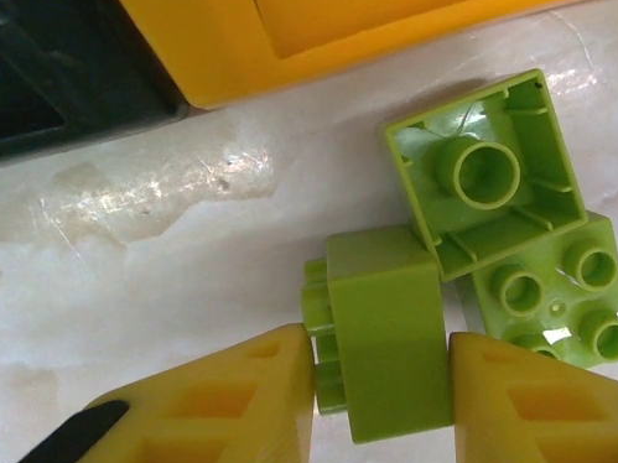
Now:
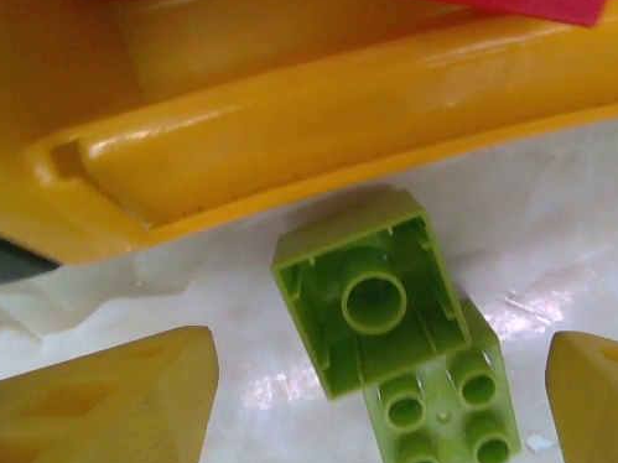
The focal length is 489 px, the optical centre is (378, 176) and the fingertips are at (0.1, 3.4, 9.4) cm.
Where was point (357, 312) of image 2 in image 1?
[466, 188]
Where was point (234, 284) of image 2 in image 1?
[324, 185]
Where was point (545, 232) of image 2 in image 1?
out of view
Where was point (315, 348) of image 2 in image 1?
[426, 221]
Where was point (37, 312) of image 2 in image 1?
[123, 215]
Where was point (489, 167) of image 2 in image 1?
[581, 60]
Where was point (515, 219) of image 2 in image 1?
[608, 115]
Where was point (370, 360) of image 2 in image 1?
[482, 240]
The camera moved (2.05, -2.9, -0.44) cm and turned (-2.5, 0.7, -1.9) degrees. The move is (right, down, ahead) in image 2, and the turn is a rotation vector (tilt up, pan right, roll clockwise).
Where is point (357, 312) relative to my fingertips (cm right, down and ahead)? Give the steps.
Match in image 1: (466, 188)
Lens distortion: small
With the camera's turn undone = (466, 188) rotated by (2.5, -0.7, 1.9) degrees = (460, 169)
Shift in y = 169 - 312 = -143 px
Pixels from centre = 169 - 176 = -7 px
Depth = (focal length × move down - pixels from centre × move ahead) / shift = (489 × (-2.9) - (-7) × (-0.44)) / (-143) = (-1418.1 - 3.08) / (-143) = -1421.18 / (-143) = 9.9 cm
Right of the camera = (x - centre x) × depth / focal length = (357 - 378) × 9.9 / 489 = -0.4 cm
Down from the camera = (y - centre y) × depth / focal length = (312 - 176) × 9.9 / 489 = 2.8 cm
Offset = (right, down, depth) - fingertips = (-0.4, 2.8, 9.9) - (0.1, 3.4, 9.4) = (-0.5, -0.6, 0.5) cm
If I closed now, would that point be between the fingertips? maybe
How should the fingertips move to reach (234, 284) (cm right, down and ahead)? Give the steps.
Match in image 1: (324, 185)
Lens distortion: small
With the camera's turn undone = (324, 185) rotated by (2.5, -0.7, 1.9) degrees = (318, 162)
Shift in y = 162 - 284 = -122 px
Pixels from centre = 162 - 176 = -14 px
Depth = (focal length × move down - pixels from centre × move ahead) / shift = (489 × (-2.9) - (-14) × (-0.44)) / (-122) = (-1418.1 - 6.16) / (-122) = -1424.26 / (-122) = 11.7 cm
Right of the camera = (x - centre x) × depth / focal length = (234 - 378) × 11.7 / 489 = -3.4 cm
Down from the camera = (y - centre y) × depth / focal length = (284 - 176) × 11.7 / 489 = 2.6 cm
Offset = (right, down, depth) - fingertips = (-3.4, 2.6, 11.7) - (0.1, 3.4, 9.4) = (-3.5, -0.8, 2.3) cm
If I closed now, would that point be between the fingertips? no
